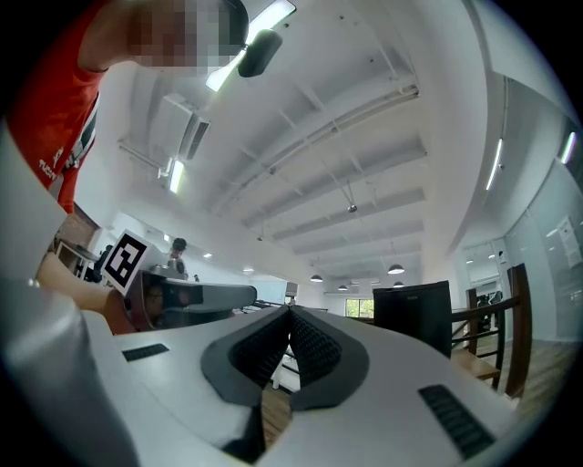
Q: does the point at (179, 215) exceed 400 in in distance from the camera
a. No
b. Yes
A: a
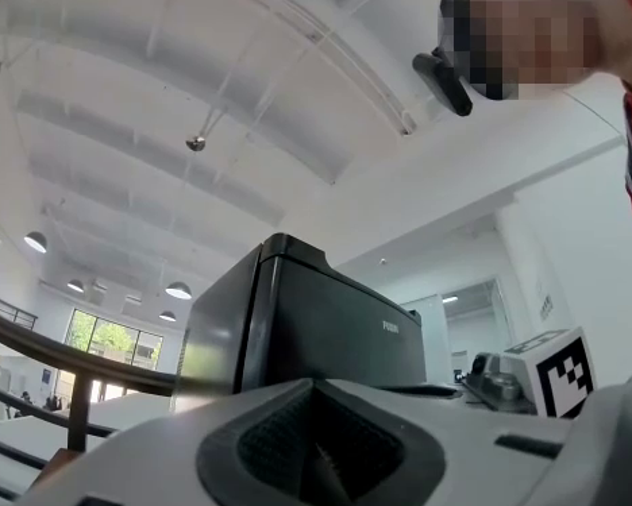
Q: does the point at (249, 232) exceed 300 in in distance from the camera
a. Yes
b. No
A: b
